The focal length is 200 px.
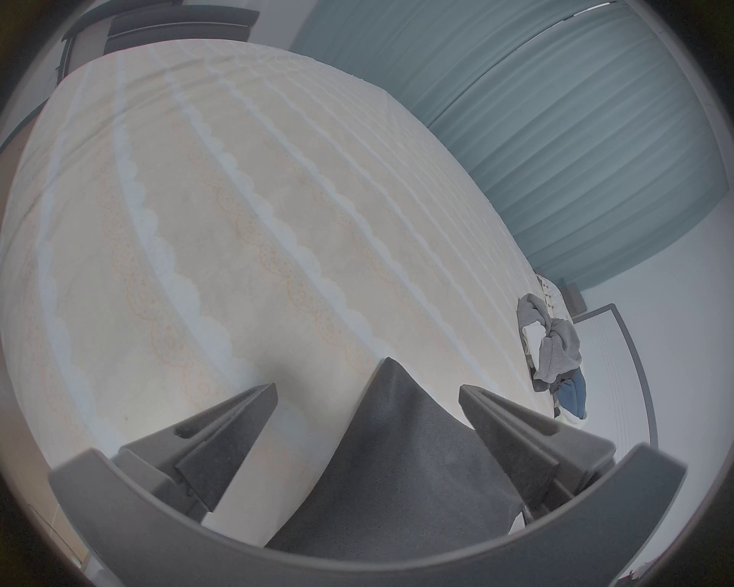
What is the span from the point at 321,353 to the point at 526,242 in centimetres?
167.9

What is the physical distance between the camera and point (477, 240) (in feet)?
1.323

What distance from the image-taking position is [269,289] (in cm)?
11.3

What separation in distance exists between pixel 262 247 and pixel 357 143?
0.817 feet

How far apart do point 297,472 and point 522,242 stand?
171.6 centimetres

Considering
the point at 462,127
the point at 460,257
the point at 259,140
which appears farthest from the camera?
the point at 462,127

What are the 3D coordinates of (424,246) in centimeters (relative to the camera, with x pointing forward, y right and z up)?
(24.0, 7.3, 6.0)

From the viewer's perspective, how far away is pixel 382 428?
0.333 feet

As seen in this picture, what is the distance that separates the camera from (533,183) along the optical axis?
3.140 ft

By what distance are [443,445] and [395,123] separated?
707 mm

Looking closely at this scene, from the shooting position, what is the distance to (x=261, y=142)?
15.2cm

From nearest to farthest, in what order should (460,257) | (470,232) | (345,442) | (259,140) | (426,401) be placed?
(345,442)
(426,401)
(259,140)
(460,257)
(470,232)

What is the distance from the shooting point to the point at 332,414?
105 mm

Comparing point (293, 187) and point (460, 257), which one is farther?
point (460, 257)

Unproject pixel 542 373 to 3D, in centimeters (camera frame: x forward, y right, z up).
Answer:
(30.4, 35.9, -16.3)

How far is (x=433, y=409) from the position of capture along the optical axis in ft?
0.408

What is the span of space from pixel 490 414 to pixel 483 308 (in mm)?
256

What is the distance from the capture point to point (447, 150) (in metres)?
0.858

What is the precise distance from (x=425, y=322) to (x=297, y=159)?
206 millimetres

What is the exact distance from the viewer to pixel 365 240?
0.180 m

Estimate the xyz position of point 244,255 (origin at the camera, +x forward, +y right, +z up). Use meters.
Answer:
(0.111, -0.075, 0.024)

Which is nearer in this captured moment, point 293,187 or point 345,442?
point 345,442

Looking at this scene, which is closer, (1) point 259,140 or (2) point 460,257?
(1) point 259,140
